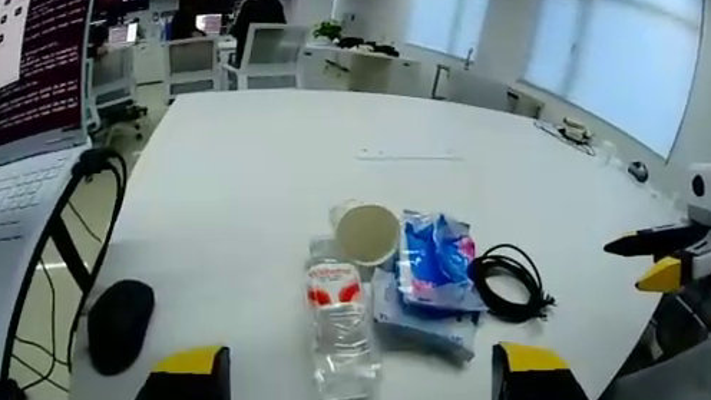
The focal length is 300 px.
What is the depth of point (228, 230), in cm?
36.5
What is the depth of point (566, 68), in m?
2.083
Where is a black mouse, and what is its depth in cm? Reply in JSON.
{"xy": [121, 313], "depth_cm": 20.5}
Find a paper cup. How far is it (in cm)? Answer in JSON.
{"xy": [367, 230], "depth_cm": 31.6}
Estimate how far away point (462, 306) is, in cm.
28.9
